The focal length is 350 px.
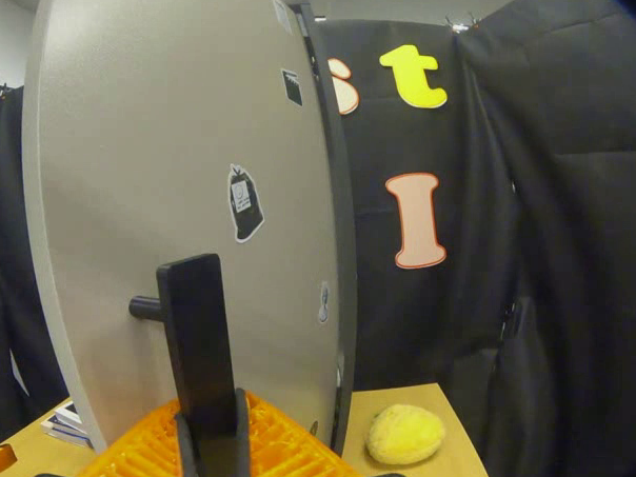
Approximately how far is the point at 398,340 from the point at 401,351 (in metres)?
0.045

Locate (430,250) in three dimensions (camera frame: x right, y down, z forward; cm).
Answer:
(34.6, 3.5, 98.5)

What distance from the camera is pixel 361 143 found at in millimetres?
945

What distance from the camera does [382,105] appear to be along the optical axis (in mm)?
954

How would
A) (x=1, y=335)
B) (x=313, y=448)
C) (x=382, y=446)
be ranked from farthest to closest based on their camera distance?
(x=1, y=335) > (x=382, y=446) > (x=313, y=448)

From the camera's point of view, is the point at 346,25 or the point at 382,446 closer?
the point at 382,446

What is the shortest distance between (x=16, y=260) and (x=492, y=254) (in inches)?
62.19

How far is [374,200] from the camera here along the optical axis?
3.132ft

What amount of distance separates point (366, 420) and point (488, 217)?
735 mm

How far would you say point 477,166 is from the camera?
0.979 metres

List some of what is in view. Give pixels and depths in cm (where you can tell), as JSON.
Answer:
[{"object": "cabinet door", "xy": [177, 184]}, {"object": "yellow sponge", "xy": [404, 434], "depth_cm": 56.2}, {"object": "black door handle", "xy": [196, 362], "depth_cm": 11.1}]

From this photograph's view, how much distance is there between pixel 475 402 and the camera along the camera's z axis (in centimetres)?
88.8

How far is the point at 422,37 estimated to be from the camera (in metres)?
0.976

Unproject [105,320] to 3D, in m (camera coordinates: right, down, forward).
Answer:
(-0.077, 0.035, 0.103)

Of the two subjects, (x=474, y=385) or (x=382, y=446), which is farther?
(x=474, y=385)

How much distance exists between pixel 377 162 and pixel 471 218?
358 mm

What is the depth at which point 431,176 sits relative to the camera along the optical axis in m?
0.979

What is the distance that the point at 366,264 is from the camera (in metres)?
0.957
